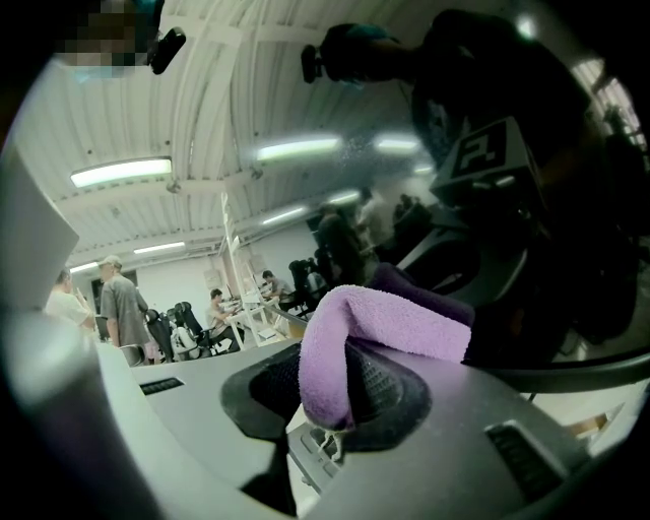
Quick one: pixel x=228, y=322 nearer the lens than pixel x=217, y=141?
Answer:
Nope.
How far does the camera sit from pixel x=205, y=175?
Answer:
Approximately 197 centimetres.
How distant is pixel x=228, y=322 from pixel x=205, y=175?
Answer:
About 263 centimetres, straight-line.
